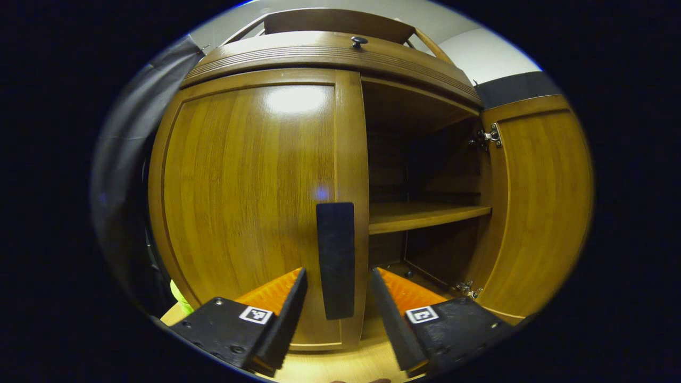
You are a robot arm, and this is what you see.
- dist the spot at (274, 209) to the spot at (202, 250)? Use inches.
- 4.0 in
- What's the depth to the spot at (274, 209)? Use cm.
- 14.4 cm
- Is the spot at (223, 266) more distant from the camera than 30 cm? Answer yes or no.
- No
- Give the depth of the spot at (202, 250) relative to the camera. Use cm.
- 12.6 cm
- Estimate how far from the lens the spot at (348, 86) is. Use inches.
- 6.1 in
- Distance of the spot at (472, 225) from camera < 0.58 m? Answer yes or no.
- Yes
